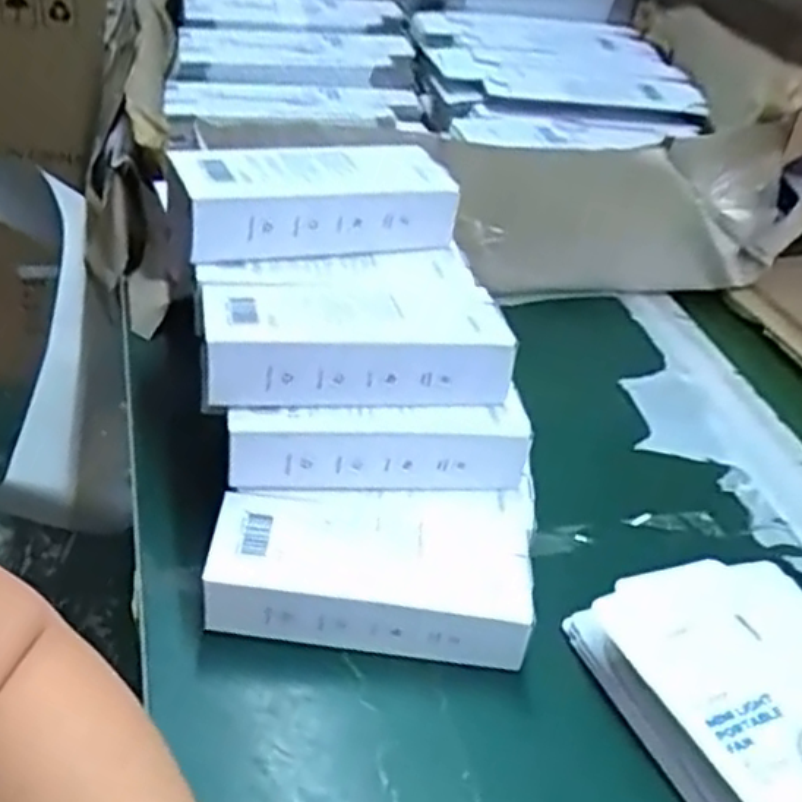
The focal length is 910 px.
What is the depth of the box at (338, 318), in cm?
49.8
